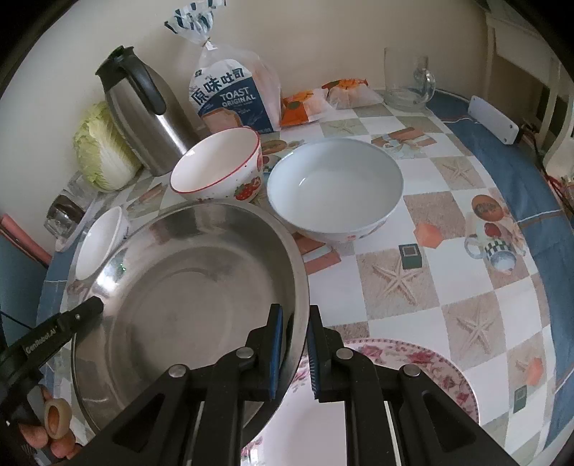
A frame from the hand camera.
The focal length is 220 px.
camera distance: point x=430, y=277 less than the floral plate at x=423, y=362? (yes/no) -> no
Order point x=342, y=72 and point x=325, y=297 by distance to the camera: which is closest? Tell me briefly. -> Should be point x=325, y=297.
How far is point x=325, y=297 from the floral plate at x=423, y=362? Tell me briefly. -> approx 0.097 m
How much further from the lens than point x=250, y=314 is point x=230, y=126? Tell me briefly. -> 0.157 m more distance.
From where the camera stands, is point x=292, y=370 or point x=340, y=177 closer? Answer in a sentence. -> Point x=292, y=370 is closer.
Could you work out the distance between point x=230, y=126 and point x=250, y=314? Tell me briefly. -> Roughly 0.307 m.
